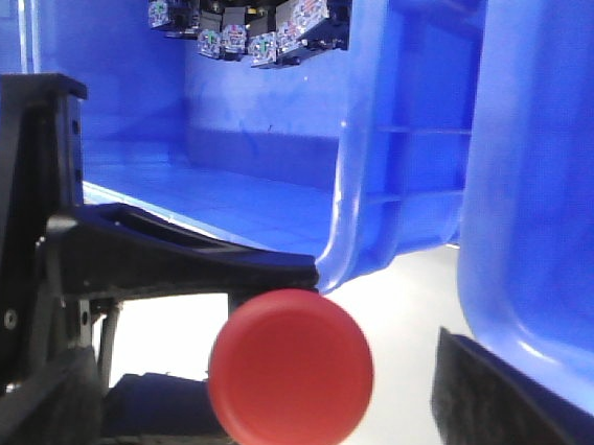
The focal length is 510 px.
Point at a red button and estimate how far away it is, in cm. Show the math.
Position in the image: (291, 368)
Edges: (209, 373), (372, 373)
Size in pixels = 372 - 209 = 163 px
Actual size ≈ 3.7 cm
Depth = focal length * actual size / size in pixels = 510 * 3.7 / 163 = 11.6 cm
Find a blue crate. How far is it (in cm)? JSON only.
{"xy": [299, 182], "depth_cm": 44.7}
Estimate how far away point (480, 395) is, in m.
0.10
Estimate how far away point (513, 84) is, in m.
0.14
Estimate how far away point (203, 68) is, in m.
0.55
